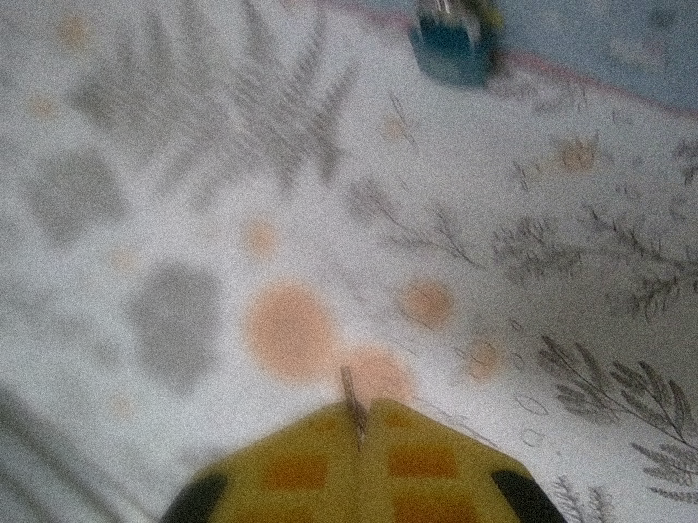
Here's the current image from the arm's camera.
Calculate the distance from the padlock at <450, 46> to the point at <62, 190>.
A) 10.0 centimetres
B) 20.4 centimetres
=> B
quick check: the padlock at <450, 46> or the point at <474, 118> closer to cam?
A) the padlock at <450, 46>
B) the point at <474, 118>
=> A
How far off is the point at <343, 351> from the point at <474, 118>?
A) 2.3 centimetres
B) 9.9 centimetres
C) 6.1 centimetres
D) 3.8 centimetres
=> B
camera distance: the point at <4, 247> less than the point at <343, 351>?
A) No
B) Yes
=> A
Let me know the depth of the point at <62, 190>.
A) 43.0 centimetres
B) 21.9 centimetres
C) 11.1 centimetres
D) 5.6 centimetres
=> B
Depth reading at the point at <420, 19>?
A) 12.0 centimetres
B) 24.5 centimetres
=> A
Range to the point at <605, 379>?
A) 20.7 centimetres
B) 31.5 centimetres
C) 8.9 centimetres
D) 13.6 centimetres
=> D
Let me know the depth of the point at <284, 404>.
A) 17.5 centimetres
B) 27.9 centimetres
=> A
